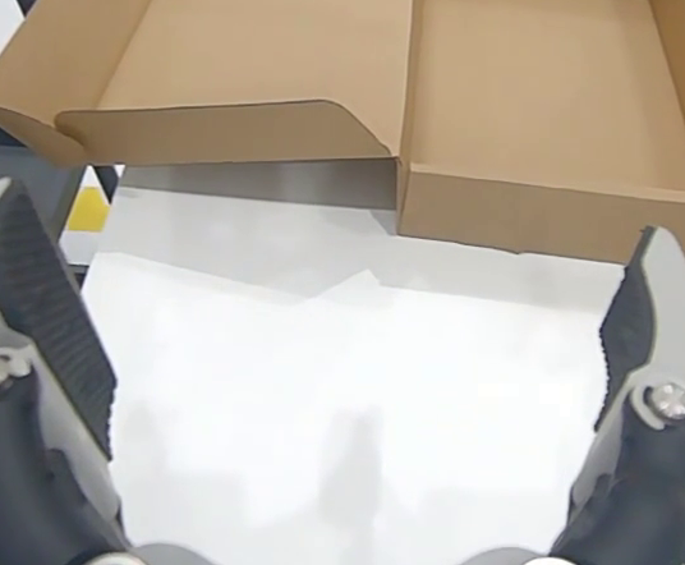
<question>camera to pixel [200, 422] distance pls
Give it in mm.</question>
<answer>Close to 328 mm.</answer>
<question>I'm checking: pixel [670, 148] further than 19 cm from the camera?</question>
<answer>yes</answer>
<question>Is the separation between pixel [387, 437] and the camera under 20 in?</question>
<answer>yes</answer>
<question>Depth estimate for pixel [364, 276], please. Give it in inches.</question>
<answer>It's roughly 14.7 in from the lens.</answer>
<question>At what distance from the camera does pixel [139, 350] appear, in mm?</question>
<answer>That's 343 mm.</answer>
